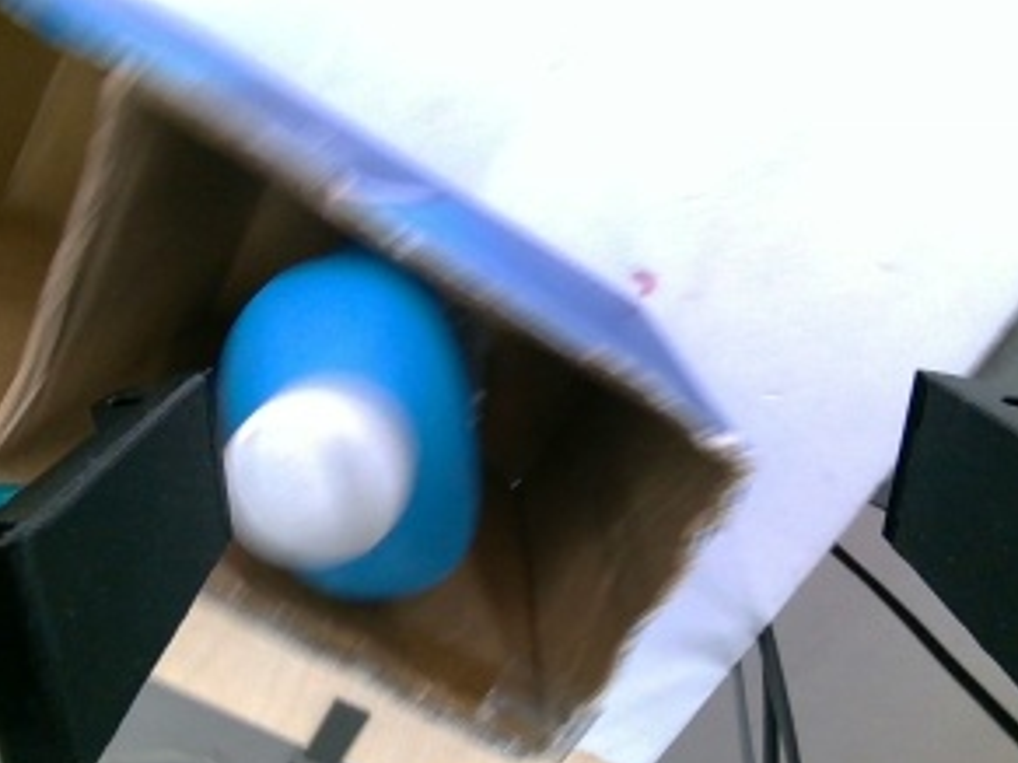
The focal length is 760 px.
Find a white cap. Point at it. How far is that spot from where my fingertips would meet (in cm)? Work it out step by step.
Where the fingertips would meet: at (554, 439), depth ≈ 11.4 cm
White cap: at (323, 449), depth ≈ 13.0 cm
Forward = object depth - fingertip depth = 13.0 - 11.4 = 1.6 cm
Right of the fingertips ≈ -3.8 cm
Down from the fingertips ≈ 0.3 cm
Total distance = √(forward² + right² + down²) = √(1.6² + (-3.8)² + 0.3²) = 4.1 cm
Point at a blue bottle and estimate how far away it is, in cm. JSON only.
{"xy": [344, 376], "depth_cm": 14.3}
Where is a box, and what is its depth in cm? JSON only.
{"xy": [610, 537], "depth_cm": 22.3}
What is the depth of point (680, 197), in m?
0.310
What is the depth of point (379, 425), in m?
0.137
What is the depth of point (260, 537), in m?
0.136
